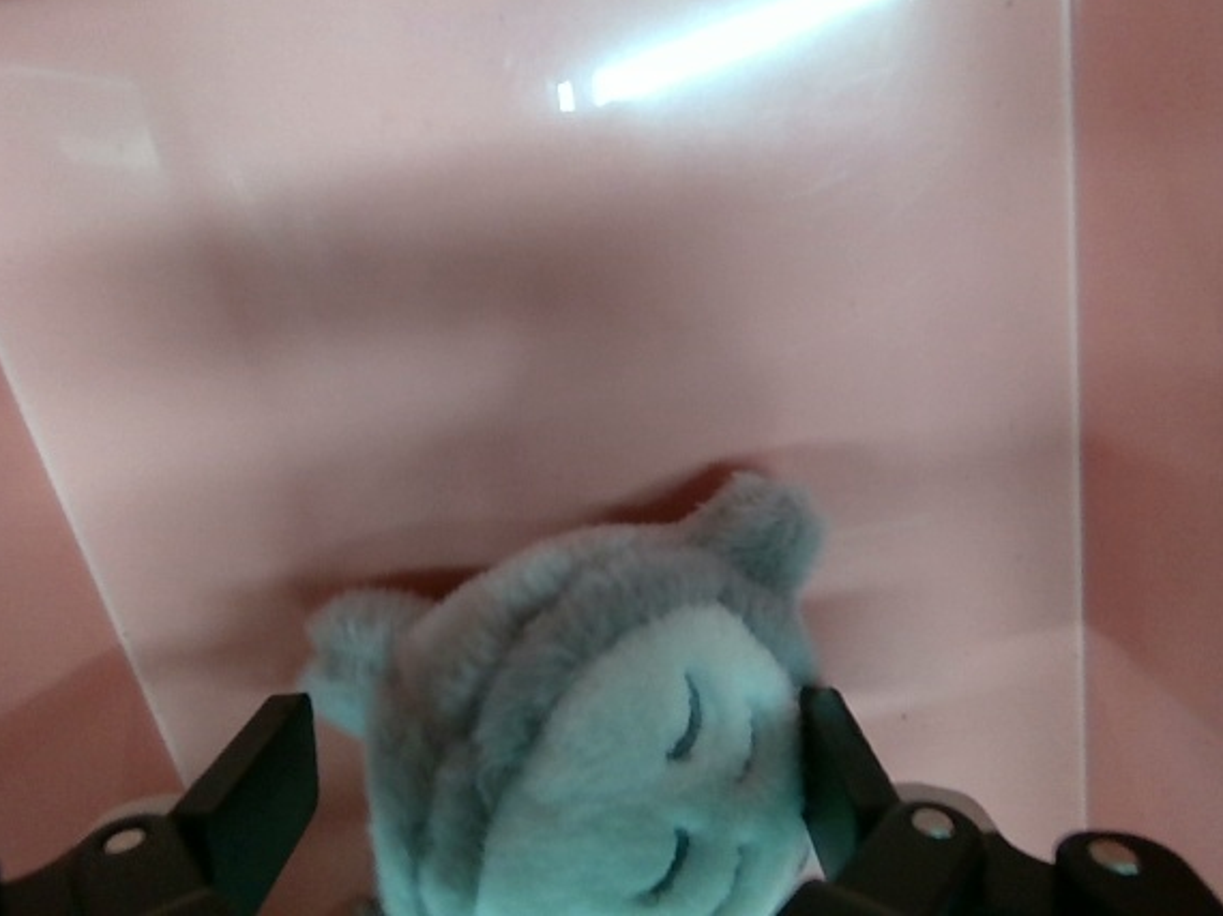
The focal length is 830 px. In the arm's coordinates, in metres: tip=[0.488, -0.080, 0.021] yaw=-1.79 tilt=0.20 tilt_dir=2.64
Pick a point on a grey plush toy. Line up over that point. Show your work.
Grey plush toy: pixel (603, 734)
Where the gripper would land: (555, 706)
Error right in the image ≈ 0.010 m
Error up in the image ≈ 0.014 m (measured in the arm's xy plane; from this camera angle, the point appears below the landing spot)
Image right, in the arm's axes = (cos(yaw), sin(yaw)) = (cos(-1.79), sin(-1.79)) = (-0.217, -0.976)
Image up, in the arm's axes = (-sin(yaw), cos(yaw)) = (0.976, -0.217)
Move = error right × image right + error up × image up = 0.010 × (-0.217, -0.976) + 0.014 × (0.976, -0.217) = (0.011, -0.013) m
Goal = tip + move = (0.488, -0.080) + (0.011, -0.013) = (0.499, -0.093) m
Length of the move = √(0.011² + (-0.013)²) = 0.017 m
Lined up before the move (within 0.02 m)? 0.017 < 0.02, so yes
